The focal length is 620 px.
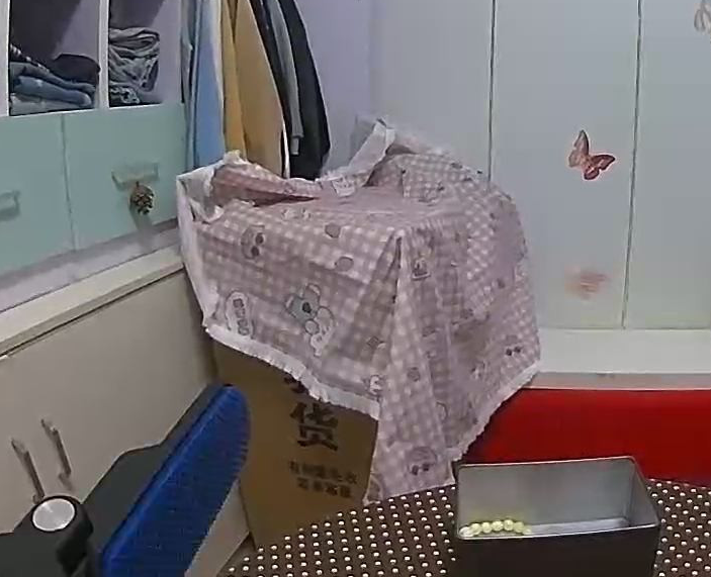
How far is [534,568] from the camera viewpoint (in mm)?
395

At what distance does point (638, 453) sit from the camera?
141.3cm

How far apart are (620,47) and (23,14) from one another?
1.463m

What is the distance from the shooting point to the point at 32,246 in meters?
0.950

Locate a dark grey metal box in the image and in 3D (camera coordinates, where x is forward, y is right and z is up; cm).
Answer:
(553, 536), at (38.4, 12.4, -17.0)

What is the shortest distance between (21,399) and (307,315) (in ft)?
1.723

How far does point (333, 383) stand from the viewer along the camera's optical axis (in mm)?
1077

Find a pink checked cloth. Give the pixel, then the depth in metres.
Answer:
(369, 263), 1.045 metres

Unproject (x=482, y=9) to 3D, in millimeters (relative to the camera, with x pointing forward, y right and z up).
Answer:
(1561, 327, 758)

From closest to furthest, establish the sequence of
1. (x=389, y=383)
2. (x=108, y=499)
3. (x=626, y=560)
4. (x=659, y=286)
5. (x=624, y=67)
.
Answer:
1. (x=108, y=499)
2. (x=626, y=560)
3. (x=389, y=383)
4. (x=624, y=67)
5. (x=659, y=286)

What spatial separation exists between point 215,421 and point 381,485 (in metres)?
0.953

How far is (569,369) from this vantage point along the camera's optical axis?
1.468 metres

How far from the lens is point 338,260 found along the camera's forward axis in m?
1.071

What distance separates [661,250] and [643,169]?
237 mm

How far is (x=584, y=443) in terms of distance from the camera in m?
1.452

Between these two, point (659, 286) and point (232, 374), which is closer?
point (232, 374)

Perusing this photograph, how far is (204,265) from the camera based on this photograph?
1189 mm

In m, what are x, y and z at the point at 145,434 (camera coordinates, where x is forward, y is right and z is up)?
(1.092, -0.395, -0.270)

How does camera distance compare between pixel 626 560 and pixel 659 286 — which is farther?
pixel 659 286
